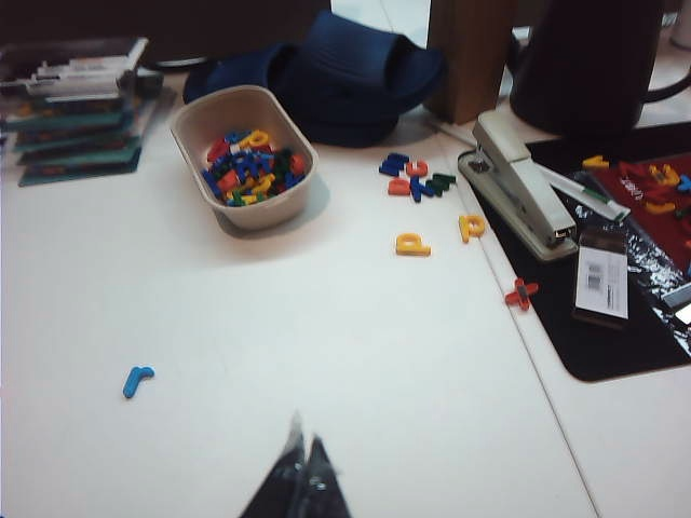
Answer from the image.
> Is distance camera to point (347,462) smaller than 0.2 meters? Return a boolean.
false
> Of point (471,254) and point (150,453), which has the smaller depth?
point (150,453)
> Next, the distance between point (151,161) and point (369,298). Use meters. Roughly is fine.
0.32 meters
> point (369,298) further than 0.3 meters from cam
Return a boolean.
true
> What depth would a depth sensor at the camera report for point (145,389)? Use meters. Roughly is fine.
0.37 meters
